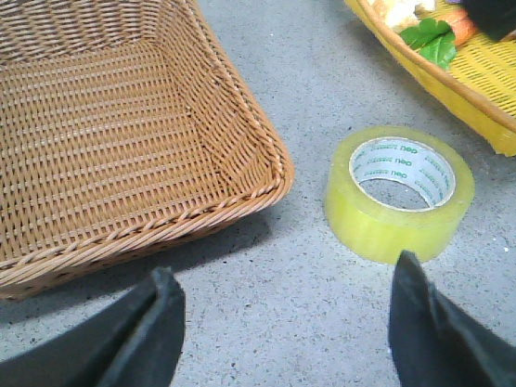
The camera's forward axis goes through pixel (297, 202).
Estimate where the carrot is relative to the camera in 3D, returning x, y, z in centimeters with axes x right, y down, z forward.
(18.6, -20.9, 53.0)
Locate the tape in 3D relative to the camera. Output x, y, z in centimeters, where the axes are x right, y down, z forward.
(9.3, -3.8, 38.9)
